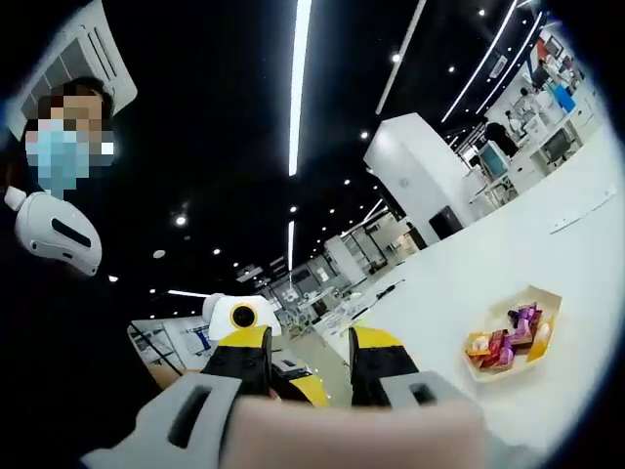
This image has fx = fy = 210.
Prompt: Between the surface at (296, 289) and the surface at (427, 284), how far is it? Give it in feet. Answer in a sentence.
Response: The segment joining the surface at (427, 284) and the surface at (296, 289) has a length of 18.2 feet.

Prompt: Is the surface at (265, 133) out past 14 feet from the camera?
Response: No.

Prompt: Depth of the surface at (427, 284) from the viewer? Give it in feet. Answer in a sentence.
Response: Looking through the camera, the surface at (427, 284) is about 2.7 feet away.

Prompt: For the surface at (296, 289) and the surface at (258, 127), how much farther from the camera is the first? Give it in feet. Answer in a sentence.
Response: How much farther the surface at (296, 289) is than the surface at (258, 127) from the camera: 12.7 feet.

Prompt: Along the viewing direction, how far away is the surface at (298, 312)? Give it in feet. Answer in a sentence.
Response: In camera coordinates, the surface at (298, 312) has a depth of 19.4 feet.

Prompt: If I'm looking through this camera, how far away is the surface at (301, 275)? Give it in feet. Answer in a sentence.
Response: Seen from the camera, the surface at (301, 275) lies at a depth of 20.3 feet.

